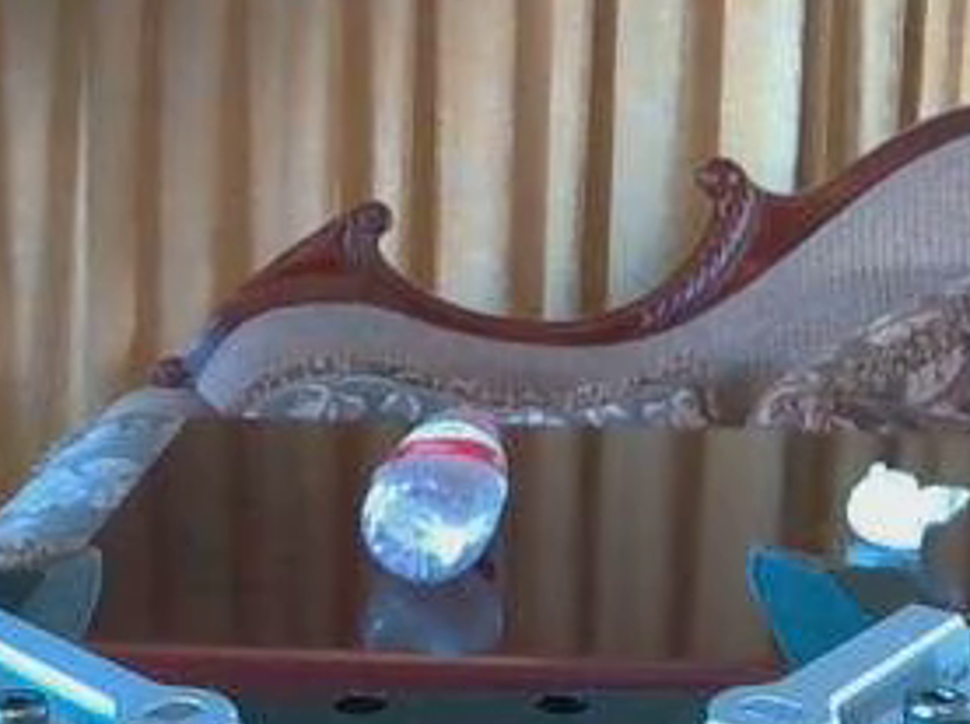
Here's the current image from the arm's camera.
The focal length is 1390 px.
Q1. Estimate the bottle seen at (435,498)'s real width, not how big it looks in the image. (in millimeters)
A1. Something like 73 mm.

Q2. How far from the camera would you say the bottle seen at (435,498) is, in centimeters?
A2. 69.8 cm.

